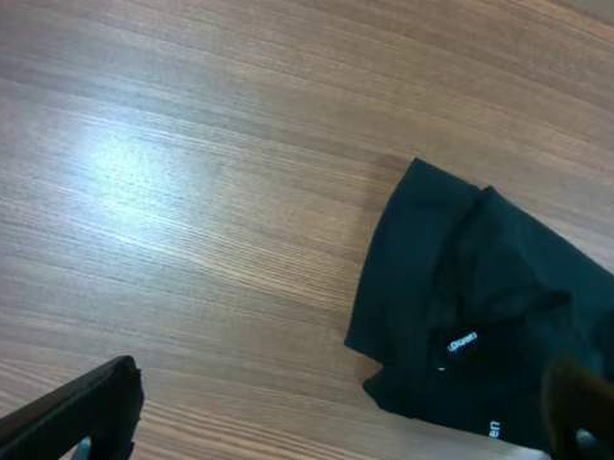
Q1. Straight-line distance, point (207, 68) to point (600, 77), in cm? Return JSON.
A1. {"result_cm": 41.5}

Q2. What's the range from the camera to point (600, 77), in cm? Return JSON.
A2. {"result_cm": 42.3}

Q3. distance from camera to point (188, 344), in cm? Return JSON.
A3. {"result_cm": 38.3}

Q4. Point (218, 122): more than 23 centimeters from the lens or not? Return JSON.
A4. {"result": true}

